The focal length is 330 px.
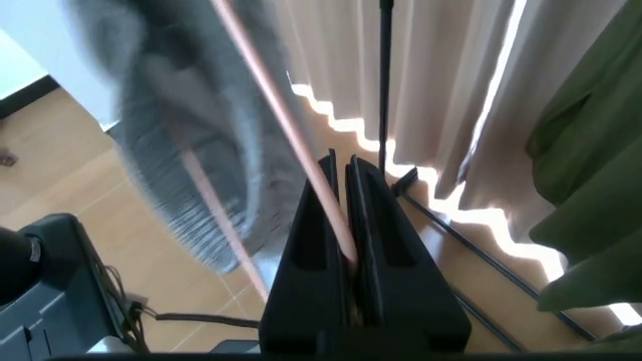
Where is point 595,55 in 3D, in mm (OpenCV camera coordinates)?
(392, -179, 457)

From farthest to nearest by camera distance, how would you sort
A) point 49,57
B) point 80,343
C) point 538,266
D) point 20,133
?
point 20,133 → point 49,57 → point 538,266 → point 80,343

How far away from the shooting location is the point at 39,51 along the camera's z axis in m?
1.305

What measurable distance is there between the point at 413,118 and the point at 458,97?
165 millimetres

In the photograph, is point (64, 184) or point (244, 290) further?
point (64, 184)

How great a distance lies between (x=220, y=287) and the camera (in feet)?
3.760

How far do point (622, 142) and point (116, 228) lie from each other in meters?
1.635

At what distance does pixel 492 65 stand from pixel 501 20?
0.090 metres

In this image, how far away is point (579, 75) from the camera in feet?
1.609

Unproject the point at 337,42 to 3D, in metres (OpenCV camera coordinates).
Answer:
(0.058, -0.434, 1.013)

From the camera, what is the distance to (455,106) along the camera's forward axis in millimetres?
779

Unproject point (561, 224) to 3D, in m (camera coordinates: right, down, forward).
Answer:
(0.405, 0.071, 0.539)

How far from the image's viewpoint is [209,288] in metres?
1.156

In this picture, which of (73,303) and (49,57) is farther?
(49,57)

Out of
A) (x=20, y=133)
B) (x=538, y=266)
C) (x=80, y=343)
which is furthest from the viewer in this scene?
(x=20, y=133)

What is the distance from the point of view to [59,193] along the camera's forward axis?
5.296 feet

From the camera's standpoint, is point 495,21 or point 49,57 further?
point 49,57

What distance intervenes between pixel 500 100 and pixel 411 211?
0.532m

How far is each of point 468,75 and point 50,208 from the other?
6.197 feet

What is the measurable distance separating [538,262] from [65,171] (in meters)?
2.106

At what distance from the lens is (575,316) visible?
2.808ft

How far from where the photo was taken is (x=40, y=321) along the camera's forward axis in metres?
0.366

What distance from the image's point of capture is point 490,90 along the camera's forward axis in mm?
672
